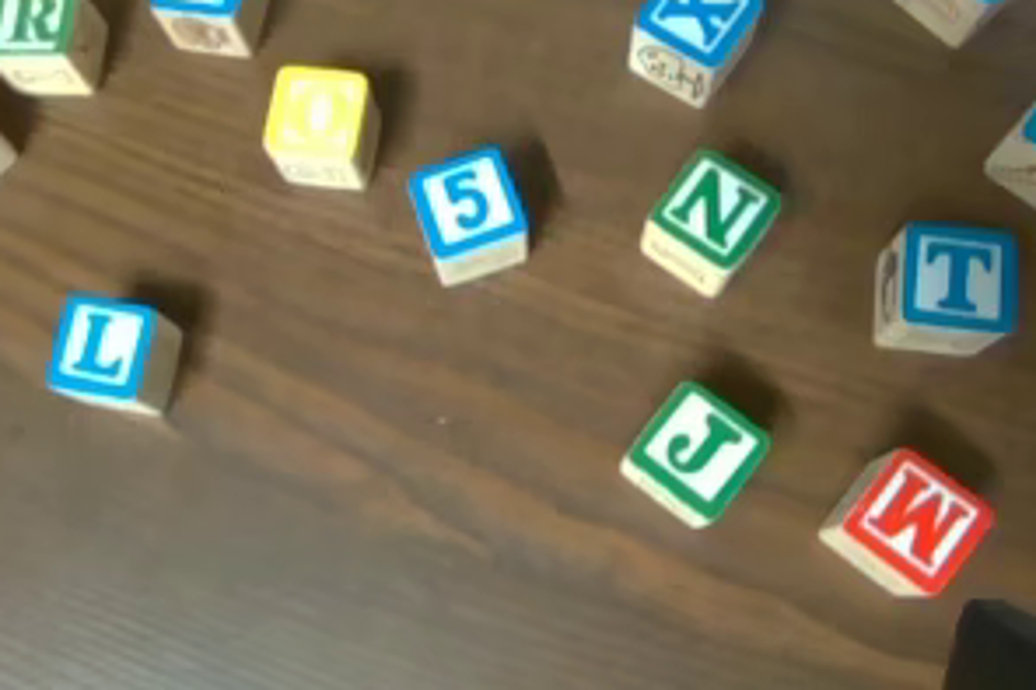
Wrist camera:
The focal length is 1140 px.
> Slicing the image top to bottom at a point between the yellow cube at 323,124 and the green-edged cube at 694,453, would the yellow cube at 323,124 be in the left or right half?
Left
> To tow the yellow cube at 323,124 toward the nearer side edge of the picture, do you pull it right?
No
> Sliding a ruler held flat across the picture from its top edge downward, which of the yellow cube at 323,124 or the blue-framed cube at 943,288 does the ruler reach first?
The yellow cube
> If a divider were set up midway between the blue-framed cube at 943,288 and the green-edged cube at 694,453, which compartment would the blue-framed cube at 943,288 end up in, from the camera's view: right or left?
Right
